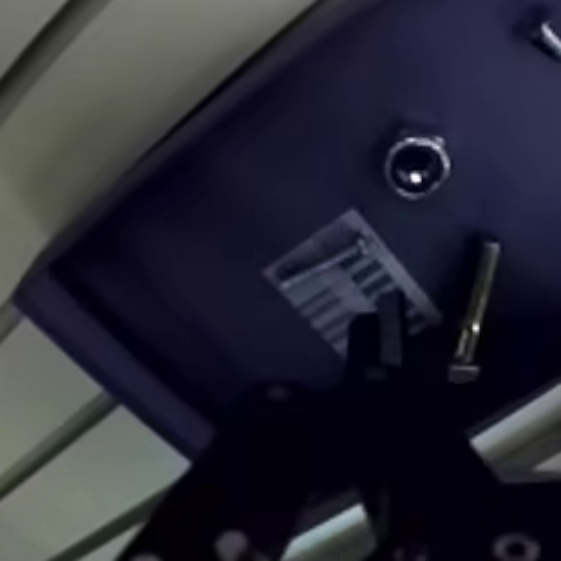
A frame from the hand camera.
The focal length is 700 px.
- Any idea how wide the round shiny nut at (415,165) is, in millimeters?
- roughly 18 mm
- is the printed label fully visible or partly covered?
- Partly covered
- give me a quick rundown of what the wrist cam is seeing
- A dark blue-purple tray sits at an angle on a pale slatted surface. Inside are a shiny ring-shaped nut, a metal bolt and a printed label, with another shiny metal piece cut off at the top right. A dark gripper reaches in from the bottom and hides part of the label.
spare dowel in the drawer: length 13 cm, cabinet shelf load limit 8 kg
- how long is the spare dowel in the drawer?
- The spare dowel is 13 cm long.
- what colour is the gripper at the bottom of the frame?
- The gripper is black.
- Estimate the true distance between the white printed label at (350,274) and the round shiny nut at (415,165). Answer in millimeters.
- roughly 43 mm
